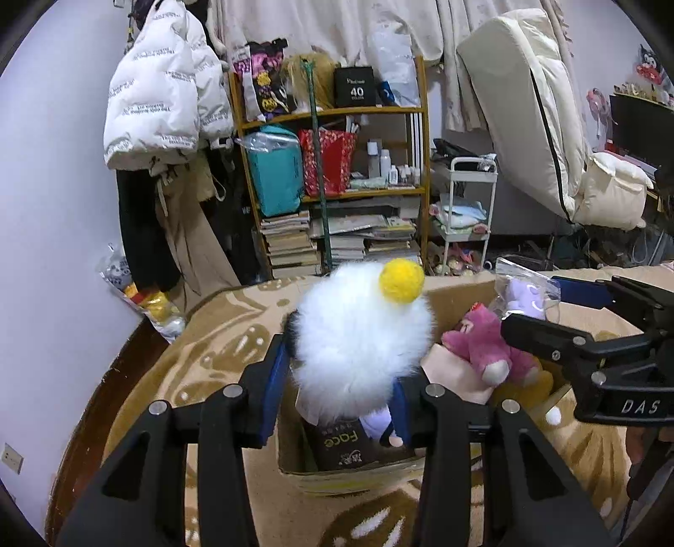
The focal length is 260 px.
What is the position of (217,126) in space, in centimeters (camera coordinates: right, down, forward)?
(-36.9, -47.1, 66.7)

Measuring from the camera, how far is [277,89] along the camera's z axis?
2.429 feet

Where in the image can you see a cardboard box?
(350, 476)

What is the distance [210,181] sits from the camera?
33.63 inches

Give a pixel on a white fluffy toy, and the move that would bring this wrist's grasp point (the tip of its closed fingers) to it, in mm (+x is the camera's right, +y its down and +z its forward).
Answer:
(358, 337), offset (8, -15, -49)

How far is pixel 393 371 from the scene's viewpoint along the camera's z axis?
0.082 m

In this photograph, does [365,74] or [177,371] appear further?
[365,74]

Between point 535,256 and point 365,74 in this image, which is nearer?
point 365,74

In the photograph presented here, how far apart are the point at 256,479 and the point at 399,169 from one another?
1071 mm

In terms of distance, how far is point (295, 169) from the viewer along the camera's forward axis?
84.7 centimetres

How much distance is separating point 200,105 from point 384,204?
0.782m

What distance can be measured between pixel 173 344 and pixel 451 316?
0.436 m

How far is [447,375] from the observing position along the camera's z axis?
0.190 m

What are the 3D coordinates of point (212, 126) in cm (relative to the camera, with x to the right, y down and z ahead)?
(-38.0, -46.8, 65.6)

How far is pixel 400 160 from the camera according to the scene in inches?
42.36

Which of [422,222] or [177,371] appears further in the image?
[422,222]

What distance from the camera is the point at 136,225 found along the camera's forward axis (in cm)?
66.4

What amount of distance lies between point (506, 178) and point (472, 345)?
1.099 m

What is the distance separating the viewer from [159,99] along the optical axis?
0.434m
